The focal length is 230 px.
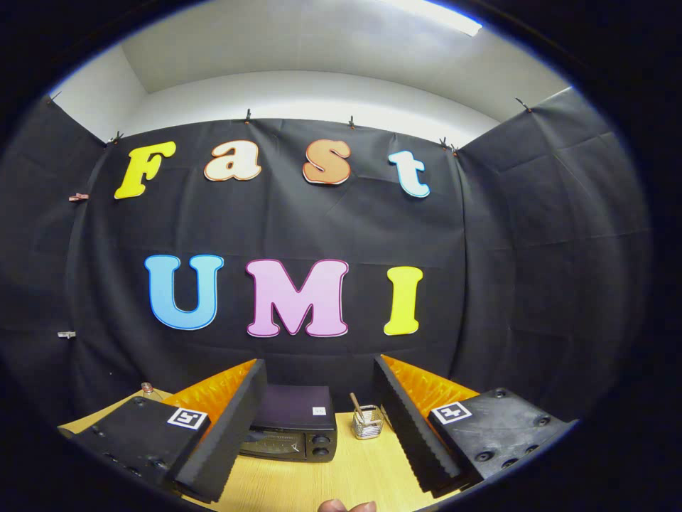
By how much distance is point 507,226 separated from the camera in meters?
0.87

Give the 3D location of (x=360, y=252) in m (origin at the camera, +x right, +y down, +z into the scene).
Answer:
(0.077, -0.018, 0.909)

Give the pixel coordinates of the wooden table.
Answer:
(355,473)

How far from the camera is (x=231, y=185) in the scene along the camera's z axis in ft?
2.84

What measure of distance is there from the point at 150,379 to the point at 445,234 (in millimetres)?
1547

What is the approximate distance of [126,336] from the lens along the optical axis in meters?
0.61

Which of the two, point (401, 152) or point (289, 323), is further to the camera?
point (401, 152)

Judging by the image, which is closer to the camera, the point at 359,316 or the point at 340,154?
the point at 359,316

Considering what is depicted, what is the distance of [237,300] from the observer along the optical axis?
2.515 feet

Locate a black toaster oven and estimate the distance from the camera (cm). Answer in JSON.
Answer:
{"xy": [293, 425], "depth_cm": 35.6}

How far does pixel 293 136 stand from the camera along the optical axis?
987 mm

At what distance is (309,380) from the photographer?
29.83 inches

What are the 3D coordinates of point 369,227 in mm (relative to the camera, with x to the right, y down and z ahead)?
(116, -136, 947)

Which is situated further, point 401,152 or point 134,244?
point 401,152

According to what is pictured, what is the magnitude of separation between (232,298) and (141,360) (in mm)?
568

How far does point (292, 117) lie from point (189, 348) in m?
1.40

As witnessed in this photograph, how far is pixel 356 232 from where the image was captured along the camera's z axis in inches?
36.54

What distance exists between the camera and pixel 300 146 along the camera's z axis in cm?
98.4

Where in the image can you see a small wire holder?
(368,421)

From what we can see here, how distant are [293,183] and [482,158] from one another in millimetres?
1042
